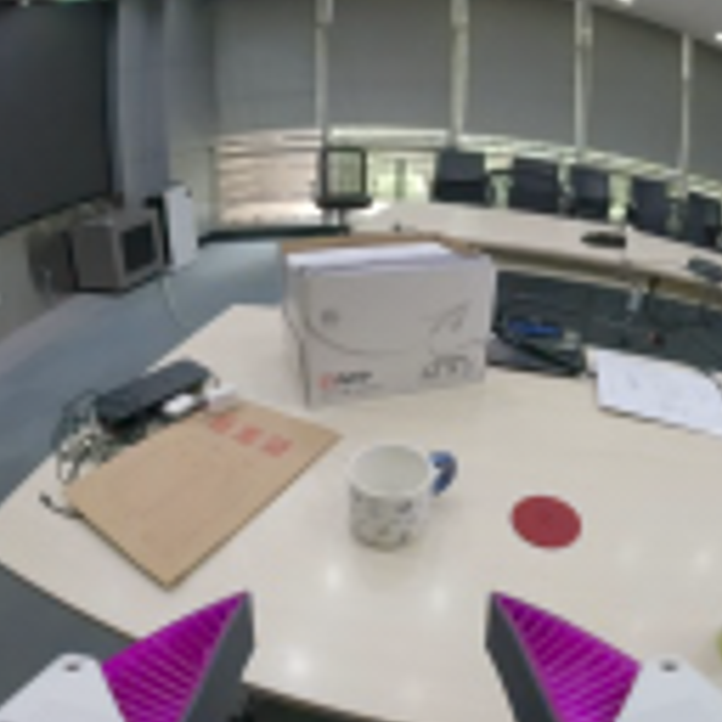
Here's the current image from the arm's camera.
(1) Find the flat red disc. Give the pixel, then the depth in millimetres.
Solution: (x=549, y=521), 547 mm
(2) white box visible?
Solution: yep
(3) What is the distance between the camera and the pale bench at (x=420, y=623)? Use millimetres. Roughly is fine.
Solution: 430 mm
